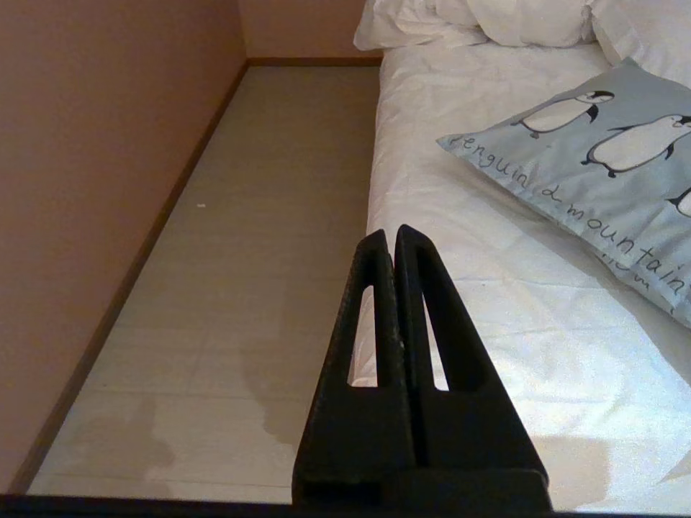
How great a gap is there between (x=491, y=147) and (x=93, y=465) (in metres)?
1.03

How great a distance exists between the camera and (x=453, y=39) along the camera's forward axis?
1.11m

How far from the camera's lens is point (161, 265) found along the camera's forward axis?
56.14 inches

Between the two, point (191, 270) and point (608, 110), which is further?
point (191, 270)

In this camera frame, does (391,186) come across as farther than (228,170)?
No

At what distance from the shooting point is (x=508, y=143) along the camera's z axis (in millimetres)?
638

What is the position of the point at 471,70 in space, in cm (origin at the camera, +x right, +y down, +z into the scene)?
(27.5, -41.1, 102.2)

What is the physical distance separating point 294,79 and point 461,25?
1.29 meters

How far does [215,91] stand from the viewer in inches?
77.69

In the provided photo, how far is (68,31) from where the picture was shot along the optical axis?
3.482 feet

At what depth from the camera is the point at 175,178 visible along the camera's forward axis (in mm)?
1627

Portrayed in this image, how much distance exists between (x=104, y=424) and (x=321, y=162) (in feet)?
3.64

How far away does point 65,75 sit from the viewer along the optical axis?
105.3cm

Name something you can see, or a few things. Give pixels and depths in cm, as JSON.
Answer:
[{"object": "penguin pillow", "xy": [645, 194], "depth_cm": 51.7}, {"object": "bed", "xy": [508, 338], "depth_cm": 52.3}]

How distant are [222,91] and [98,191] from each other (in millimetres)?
1031

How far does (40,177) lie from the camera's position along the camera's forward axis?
992 millimetres

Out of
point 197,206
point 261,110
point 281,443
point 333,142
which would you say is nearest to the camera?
point 281,443

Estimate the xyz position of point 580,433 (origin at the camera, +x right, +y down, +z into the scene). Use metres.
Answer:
(0.248, 0.184, 0.487)
